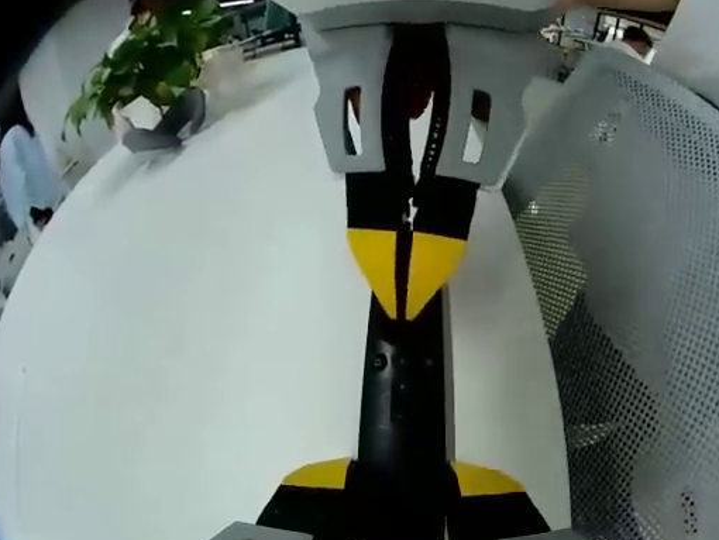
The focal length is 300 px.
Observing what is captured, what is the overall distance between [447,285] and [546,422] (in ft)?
0.323

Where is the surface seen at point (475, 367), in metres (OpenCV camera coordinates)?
(0.060, 0.050, 0.141)

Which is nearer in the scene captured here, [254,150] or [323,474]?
[323,474]

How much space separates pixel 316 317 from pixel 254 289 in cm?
5.3

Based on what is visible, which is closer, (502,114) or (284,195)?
(502,114)

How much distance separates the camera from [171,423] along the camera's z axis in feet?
0.464

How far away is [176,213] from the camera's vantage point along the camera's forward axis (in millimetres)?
278

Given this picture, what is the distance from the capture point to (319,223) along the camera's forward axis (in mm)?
226

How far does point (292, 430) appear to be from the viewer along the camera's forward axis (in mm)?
135

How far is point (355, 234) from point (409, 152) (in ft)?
0.136

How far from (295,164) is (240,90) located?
382mm

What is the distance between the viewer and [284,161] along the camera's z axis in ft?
0.983

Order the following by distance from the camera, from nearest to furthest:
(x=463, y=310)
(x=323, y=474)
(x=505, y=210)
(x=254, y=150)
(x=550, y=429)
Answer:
(x=323, y=474)
(x=550, y=429)
(x=463, y=310)
(x=505, y=210)
(x=254, y=150)

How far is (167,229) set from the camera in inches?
10.41

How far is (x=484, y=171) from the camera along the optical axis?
10.1 cm

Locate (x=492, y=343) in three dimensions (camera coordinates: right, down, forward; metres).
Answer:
(0.073, 0.039, 0.148)

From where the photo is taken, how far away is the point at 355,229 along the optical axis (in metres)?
0.126

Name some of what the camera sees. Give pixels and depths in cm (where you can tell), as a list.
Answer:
- slim black plastic remote control (402, 423): 12.2 cm
- round white counter (193, 346): 17.4 cm
- green potted plant (151, 57)
